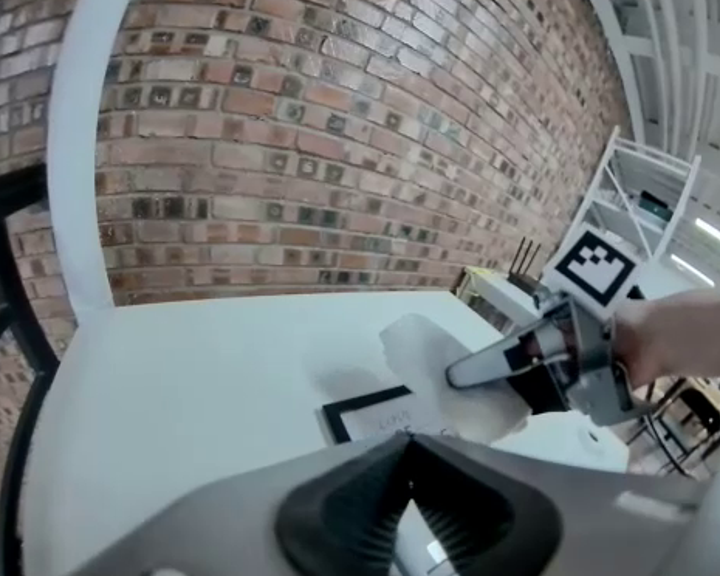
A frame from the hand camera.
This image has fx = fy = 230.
The distance from the camera to the white cloth at x=423, y=350 is 21.3 centimetres.
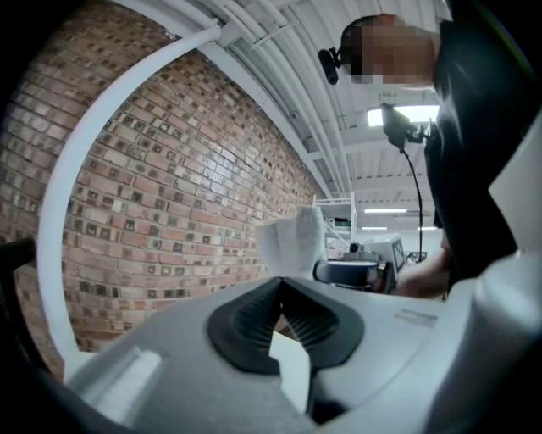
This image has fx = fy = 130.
The distance from the camera to the surface at x=373, y=251 is 17.5 centimetres.
